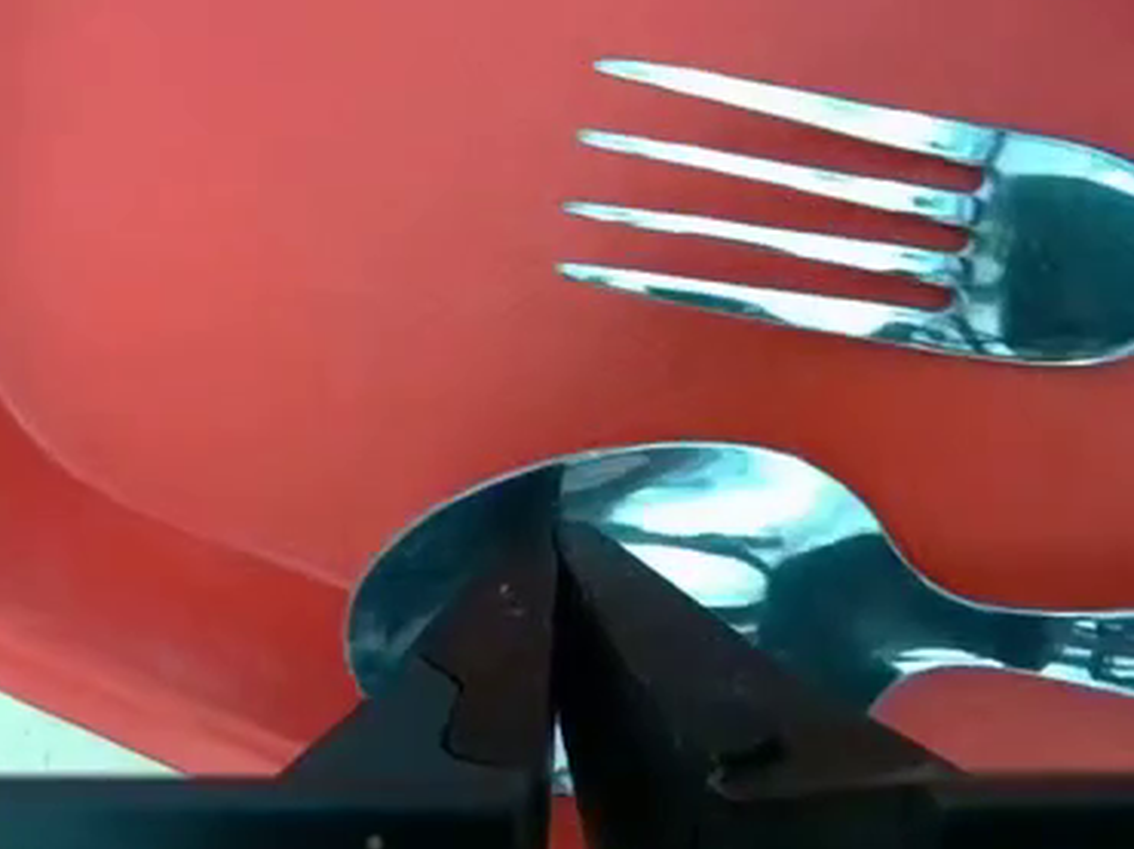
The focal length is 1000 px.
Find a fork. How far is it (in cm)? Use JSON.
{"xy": [1098, 268], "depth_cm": 11.8}
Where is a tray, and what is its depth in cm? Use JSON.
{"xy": [130, 102], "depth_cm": 14.3}
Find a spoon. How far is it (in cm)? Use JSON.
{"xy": [743, 525], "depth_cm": 12.3}
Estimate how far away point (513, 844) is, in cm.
3.6
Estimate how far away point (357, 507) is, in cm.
14.5
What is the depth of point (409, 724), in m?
0.06
